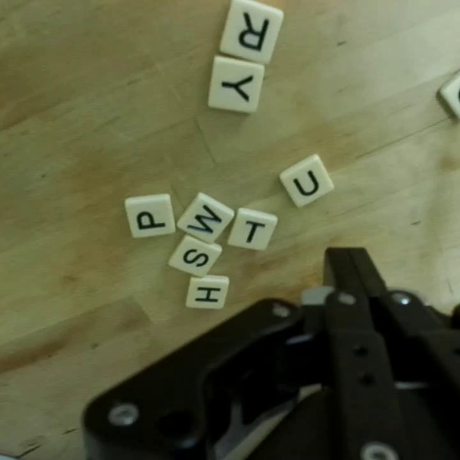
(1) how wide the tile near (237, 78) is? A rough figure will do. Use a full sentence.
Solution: The real-world width of the tile near (237, 78) is close to 2 centimetres.
